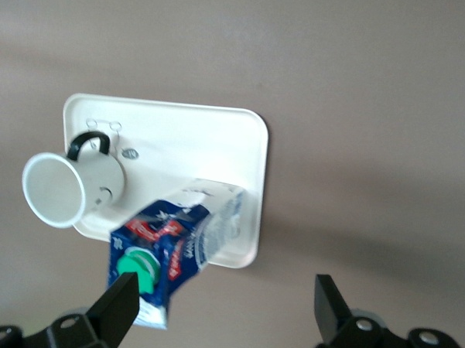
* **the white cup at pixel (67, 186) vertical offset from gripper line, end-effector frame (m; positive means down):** -0.009
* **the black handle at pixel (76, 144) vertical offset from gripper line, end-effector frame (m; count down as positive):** -0.071
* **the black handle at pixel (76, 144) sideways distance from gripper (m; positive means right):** -0.203
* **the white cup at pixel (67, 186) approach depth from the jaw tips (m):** 0.269
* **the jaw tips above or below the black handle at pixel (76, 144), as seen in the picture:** below
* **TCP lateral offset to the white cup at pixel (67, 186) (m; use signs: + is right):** -0.249
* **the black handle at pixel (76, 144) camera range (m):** 0.370
